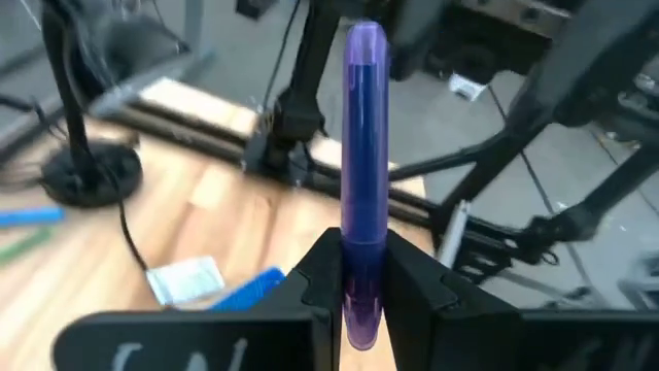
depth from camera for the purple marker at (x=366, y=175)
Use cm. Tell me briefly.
8.0 cm or so.
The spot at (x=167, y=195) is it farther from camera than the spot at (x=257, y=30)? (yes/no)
no
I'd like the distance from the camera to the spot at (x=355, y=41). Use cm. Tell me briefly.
Close to 7.3 cm.
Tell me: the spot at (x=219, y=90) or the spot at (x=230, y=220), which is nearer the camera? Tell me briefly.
Pretty sure it's the spot at (x=230, y=220).
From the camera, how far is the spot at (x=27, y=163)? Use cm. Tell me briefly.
Close to 48.9 cm.
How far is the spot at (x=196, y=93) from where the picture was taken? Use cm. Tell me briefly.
74.0 cm from the camera.
